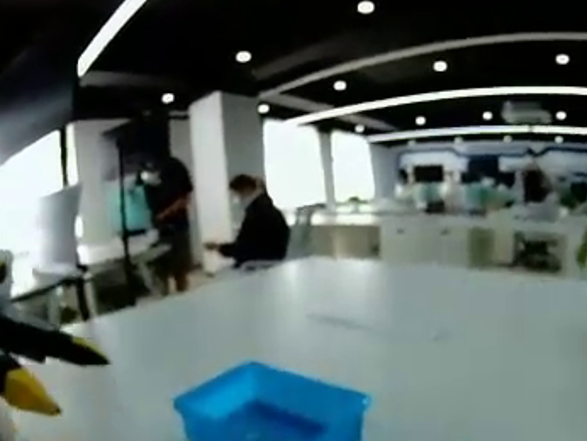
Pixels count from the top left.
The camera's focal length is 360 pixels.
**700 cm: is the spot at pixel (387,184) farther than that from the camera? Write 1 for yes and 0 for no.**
0

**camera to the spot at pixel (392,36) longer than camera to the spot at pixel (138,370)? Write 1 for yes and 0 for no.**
1

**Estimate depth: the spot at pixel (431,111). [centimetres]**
498.7 cm

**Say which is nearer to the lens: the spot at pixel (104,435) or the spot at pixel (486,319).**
the spot at pixel (104,435)

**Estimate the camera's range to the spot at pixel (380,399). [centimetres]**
38.9 cm

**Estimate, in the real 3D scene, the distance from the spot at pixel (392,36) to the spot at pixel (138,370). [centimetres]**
352.9 cm

